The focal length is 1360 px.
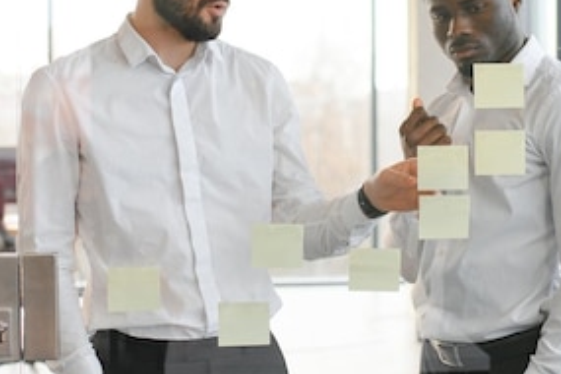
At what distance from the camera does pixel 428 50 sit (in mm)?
2581

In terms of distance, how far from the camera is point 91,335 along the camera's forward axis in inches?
98.2

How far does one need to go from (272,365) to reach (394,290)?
0.27m

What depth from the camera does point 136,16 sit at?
2494mm

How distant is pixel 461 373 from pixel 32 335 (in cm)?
81

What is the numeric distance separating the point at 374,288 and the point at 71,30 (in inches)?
29.1

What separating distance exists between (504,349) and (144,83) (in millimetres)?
851

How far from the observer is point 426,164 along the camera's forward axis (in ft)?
8.45

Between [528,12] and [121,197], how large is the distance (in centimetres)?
84

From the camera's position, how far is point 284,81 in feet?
8.47

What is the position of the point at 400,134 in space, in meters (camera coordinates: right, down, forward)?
(0.23, -0.10, 2.59)

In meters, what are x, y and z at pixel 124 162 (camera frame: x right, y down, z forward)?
(-0.28, -0.04, 2.47)

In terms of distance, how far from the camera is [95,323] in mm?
2497

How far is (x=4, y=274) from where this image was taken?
8.18ft

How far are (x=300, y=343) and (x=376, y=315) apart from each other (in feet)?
0.51

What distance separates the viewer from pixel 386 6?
8.53ft

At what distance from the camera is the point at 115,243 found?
8.17 ft

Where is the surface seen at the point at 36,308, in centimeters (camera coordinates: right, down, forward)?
(-44, 22, 248)
